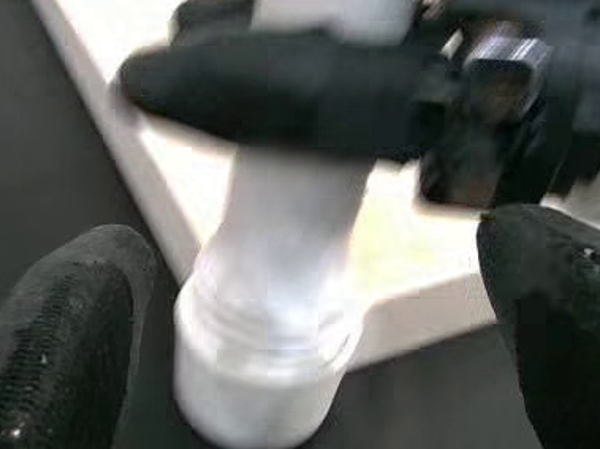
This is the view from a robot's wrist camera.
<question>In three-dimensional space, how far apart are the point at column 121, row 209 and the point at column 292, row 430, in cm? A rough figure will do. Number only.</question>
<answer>13</answer>
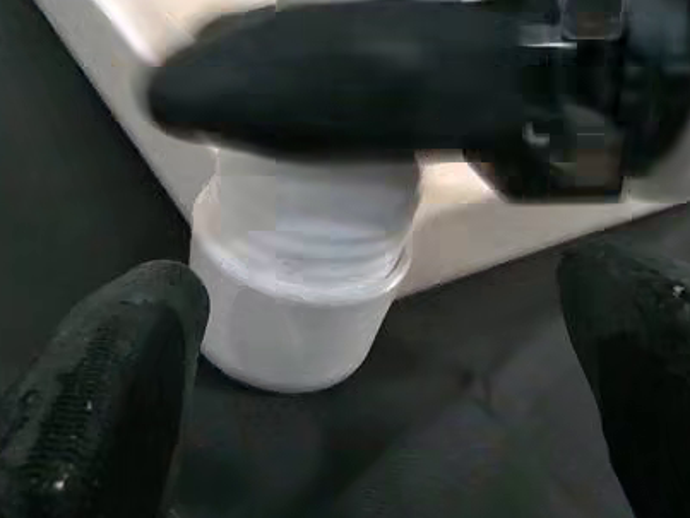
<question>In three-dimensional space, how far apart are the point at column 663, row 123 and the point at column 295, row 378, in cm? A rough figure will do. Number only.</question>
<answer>12</answer>
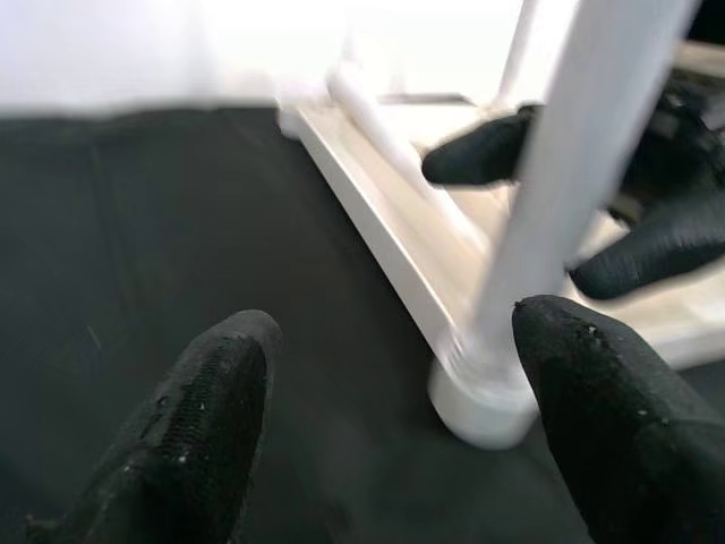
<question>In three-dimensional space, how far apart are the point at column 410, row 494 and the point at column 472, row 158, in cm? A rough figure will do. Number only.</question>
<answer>16</answer>
